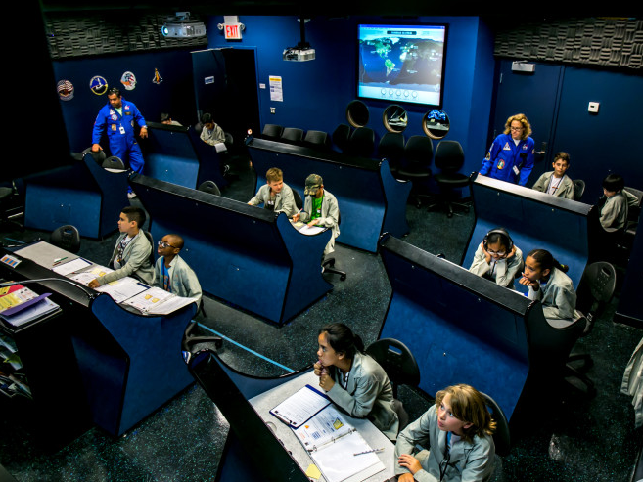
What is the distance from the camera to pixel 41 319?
370 centimetres

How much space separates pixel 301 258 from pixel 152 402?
2.05 metres

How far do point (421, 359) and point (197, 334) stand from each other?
2.42 metres

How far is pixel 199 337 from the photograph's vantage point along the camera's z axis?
4.98 metres

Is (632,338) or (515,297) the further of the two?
(632,338)

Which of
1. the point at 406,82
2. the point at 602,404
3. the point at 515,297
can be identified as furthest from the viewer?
the point at 406,82

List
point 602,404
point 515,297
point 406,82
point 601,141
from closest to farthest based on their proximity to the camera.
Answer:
1. point 515,297
2. point 602,404
3. point 601,141
4. point 406,82

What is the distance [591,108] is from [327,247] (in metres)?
4.50

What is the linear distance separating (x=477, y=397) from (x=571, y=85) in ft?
20.6

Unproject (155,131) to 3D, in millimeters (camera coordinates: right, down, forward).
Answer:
(-2939, -1940, 8968)

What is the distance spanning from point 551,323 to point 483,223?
82.7 inches

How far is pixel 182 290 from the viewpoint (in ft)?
15.8

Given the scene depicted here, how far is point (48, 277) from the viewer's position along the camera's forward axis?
418 cm

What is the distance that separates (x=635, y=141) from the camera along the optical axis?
681cm

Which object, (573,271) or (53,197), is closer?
(573,271)

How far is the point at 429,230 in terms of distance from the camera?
25.1ft

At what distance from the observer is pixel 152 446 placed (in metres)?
4.03

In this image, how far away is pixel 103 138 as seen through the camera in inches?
372

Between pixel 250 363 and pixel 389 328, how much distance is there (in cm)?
140

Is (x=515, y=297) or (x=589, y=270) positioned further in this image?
(x=589, y=270)

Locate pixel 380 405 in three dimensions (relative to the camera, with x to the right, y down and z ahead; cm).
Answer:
(39, 107, 325)

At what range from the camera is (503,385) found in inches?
149

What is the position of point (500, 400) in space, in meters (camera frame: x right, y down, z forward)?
(1.39, 1.24, 3.82)
